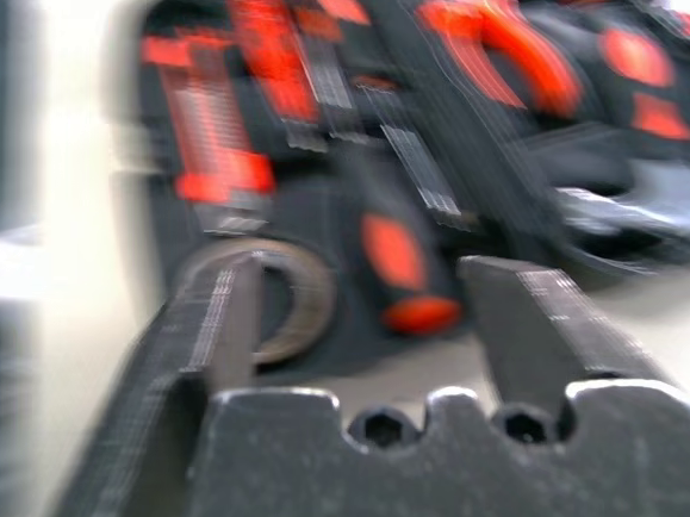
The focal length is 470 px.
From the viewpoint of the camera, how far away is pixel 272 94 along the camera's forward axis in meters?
0.223

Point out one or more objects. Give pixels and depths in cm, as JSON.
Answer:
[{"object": "tape roll", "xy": [277, 297], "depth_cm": 17.4}]

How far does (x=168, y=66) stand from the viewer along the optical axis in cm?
23.6

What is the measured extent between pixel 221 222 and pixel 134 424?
0.129 meters

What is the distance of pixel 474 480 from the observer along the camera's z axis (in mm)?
55

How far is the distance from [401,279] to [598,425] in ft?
0.366

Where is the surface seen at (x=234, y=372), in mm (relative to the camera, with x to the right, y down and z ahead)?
(-18, 18, 76)

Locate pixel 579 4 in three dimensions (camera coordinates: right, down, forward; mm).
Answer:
(129, -140, 258)

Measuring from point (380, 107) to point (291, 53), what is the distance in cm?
5.9

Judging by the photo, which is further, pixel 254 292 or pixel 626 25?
pixel 626 25

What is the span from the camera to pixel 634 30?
0.242 meters

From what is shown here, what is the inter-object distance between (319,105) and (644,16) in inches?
7.11

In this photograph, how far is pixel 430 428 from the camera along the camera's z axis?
61mm

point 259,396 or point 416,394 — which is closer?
point 259,396

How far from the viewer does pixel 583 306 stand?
0.076 meters

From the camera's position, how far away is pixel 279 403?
0.063 m

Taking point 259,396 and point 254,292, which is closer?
point 259,396

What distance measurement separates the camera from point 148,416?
6.8cm
